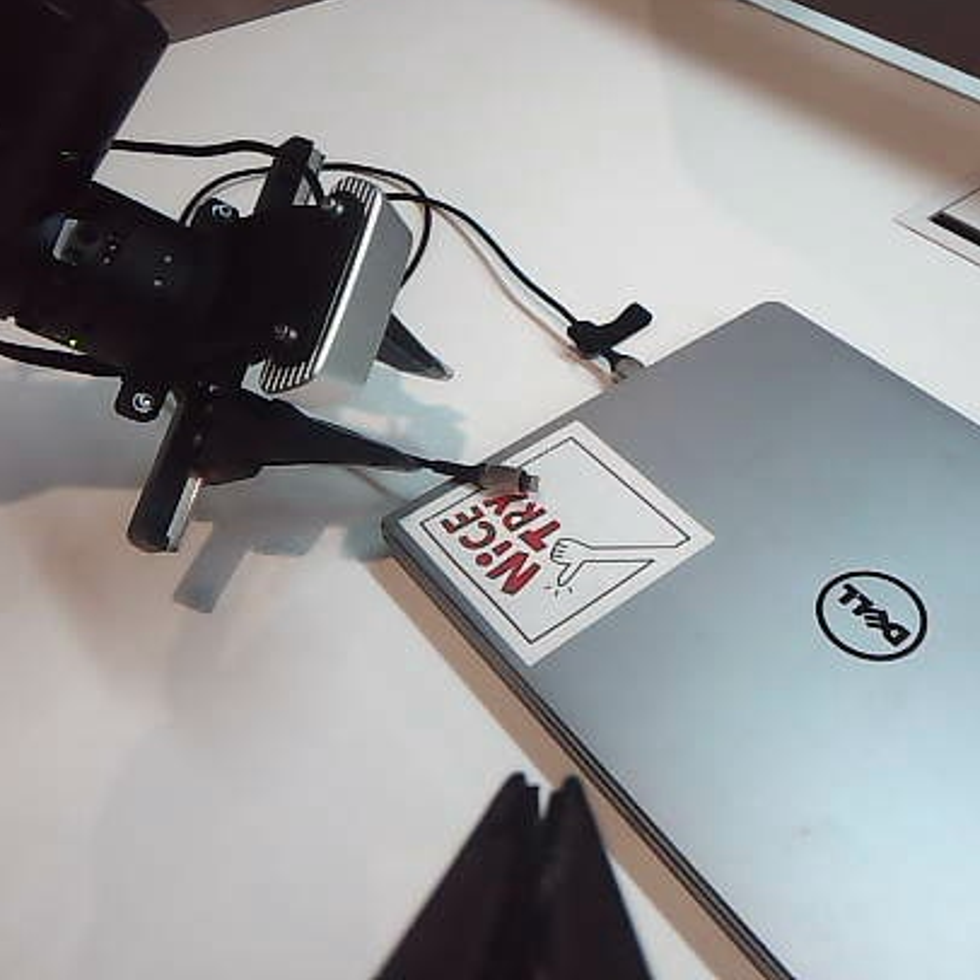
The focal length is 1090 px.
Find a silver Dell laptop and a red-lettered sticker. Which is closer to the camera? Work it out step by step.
Silver Dell laptop: pixel (918, 708), depth: about 37.6 cm
Red-lettered sticker: pixel (549, 558), depth: about 42.3 cm
Comparison: 37.6 < 42.3
Closer to the camera: silver Dell laptop
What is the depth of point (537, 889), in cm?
8.9
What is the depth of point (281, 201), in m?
0.414
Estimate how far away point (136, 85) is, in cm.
34.3
